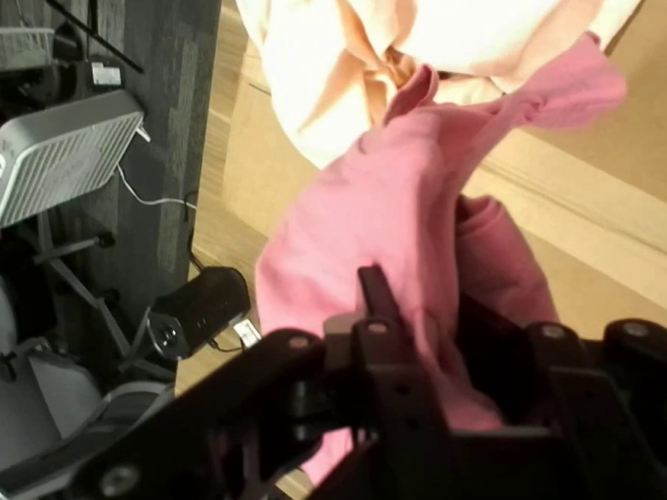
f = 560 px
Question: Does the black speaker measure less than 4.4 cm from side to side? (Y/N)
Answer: N

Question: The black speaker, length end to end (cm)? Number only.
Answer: 19.7

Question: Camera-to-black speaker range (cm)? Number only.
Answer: 96.8

